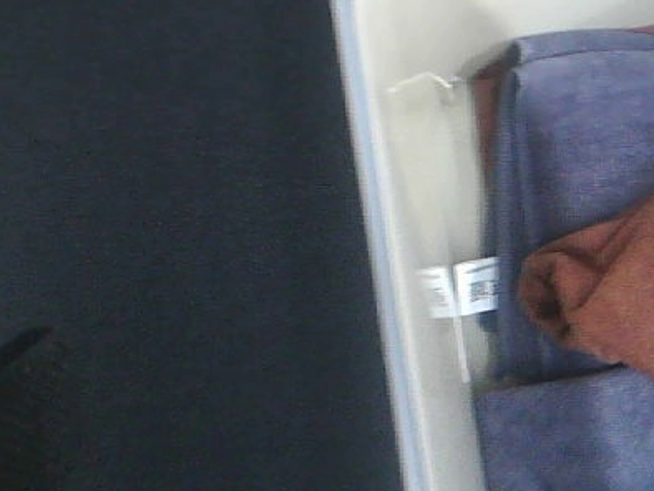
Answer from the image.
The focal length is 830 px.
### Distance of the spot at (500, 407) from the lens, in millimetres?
382 mm

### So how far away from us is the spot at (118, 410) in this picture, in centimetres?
46.0 cm

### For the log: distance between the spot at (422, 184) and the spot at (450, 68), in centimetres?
5.8 cm

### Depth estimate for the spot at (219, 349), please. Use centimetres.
45.4 cm

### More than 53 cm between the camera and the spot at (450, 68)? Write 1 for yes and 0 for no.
0

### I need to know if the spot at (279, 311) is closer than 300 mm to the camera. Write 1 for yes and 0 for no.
0

